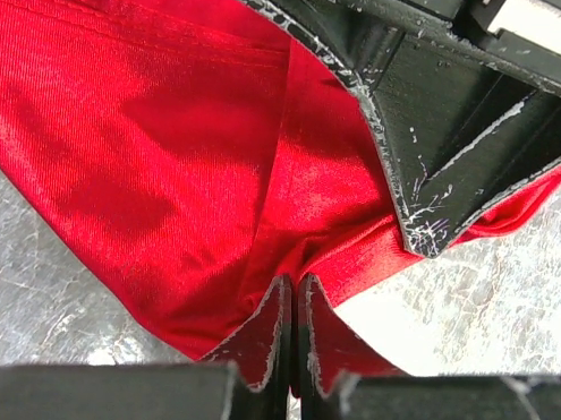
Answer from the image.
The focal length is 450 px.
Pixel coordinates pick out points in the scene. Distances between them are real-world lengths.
The Euclidean distance from the point at [135, 194] to the point at [36, 272] measures 40mm.
The point at [36, 272] lies at roughly 146mm from the camera.
Along the camera's viewing axis, the point at [135, 194] is 154mm out.
